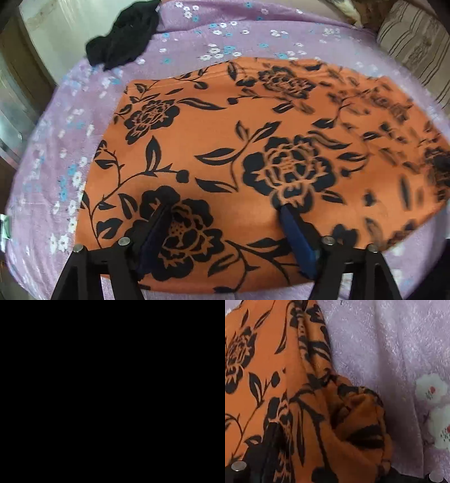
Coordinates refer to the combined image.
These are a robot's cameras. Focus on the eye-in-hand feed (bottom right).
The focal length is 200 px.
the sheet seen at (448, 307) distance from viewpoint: 10.7 cm.
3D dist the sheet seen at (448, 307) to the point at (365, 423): 9.1 cm.
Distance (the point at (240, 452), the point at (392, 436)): 12.2 cm.
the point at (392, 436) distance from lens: 11.4 cm.
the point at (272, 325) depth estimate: 16.1 cm.
